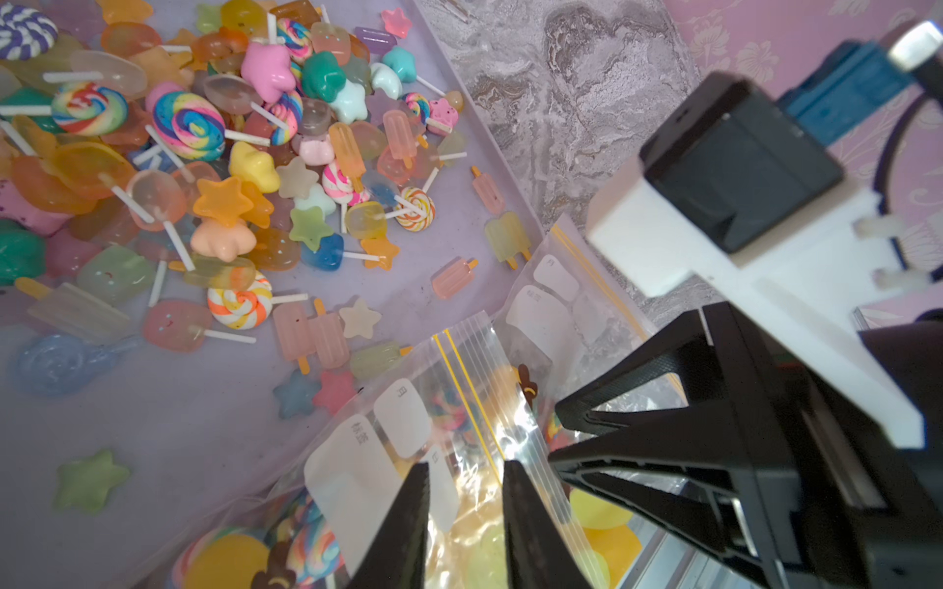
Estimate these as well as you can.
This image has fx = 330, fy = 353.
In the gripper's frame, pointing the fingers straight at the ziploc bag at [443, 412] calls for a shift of 0.01 m left and 0.02 m down.
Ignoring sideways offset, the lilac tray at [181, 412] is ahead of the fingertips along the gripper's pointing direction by 0.05 m.
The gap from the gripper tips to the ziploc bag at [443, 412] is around 0.05 m.
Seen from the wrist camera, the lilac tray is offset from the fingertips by 0.13 m left.
